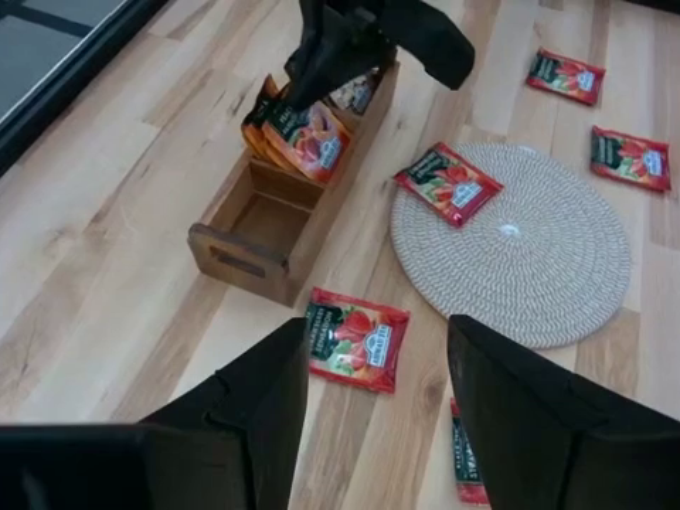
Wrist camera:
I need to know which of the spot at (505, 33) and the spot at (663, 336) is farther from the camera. the spot at (505, 33)
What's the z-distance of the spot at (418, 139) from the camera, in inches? 17.2 inches
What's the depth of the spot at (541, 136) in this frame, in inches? 17.7 inches
